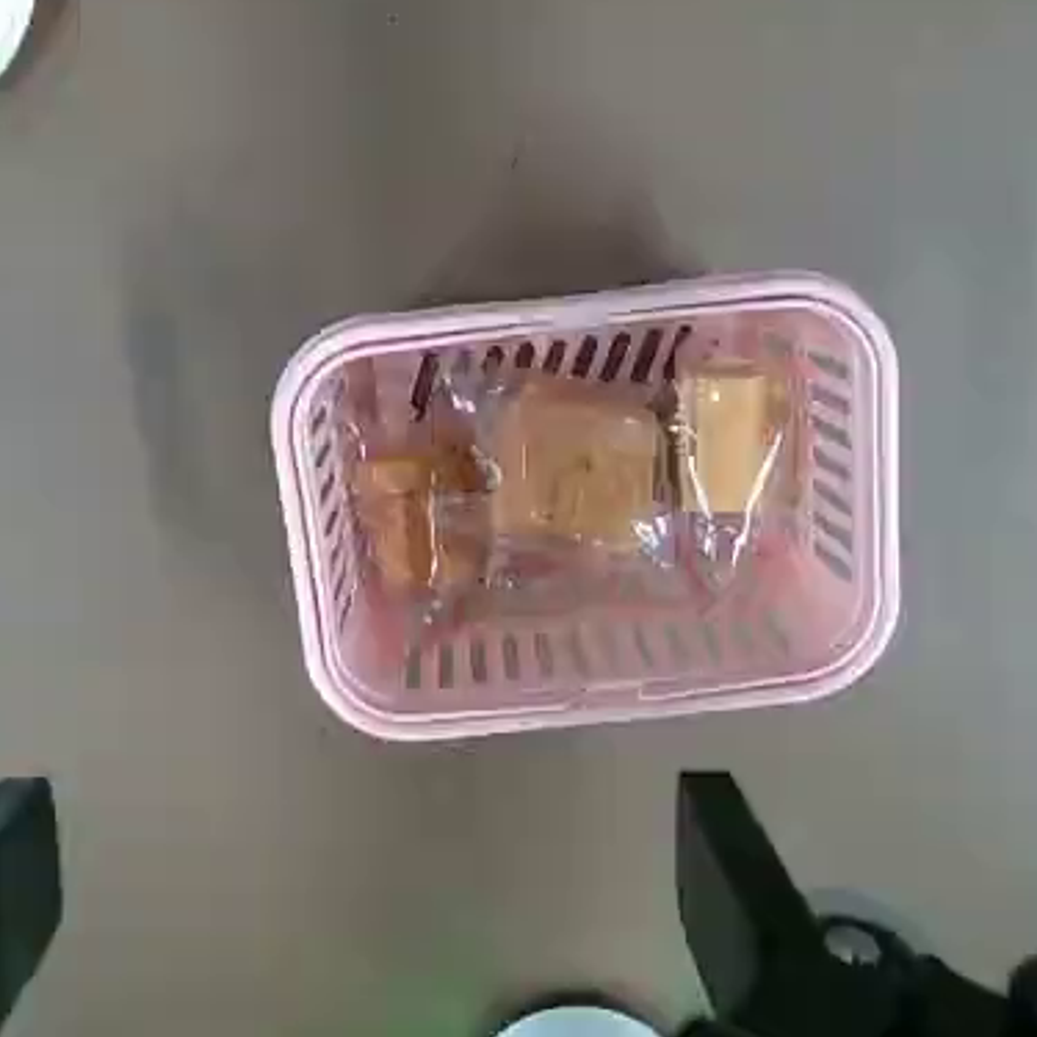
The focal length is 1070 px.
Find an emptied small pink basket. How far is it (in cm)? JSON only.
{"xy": [808, 623], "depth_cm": 54.6}
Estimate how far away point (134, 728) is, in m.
0.670
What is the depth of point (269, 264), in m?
0.606
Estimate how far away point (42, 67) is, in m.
0.584
